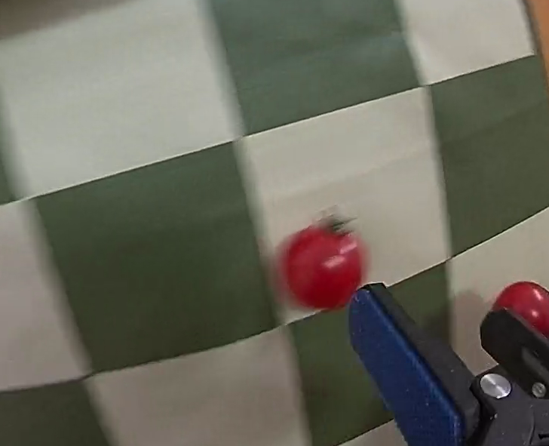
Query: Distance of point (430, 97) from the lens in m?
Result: 0.178 m.
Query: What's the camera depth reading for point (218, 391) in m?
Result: 0.181 m.
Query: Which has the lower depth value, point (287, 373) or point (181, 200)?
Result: Point (181, 200).
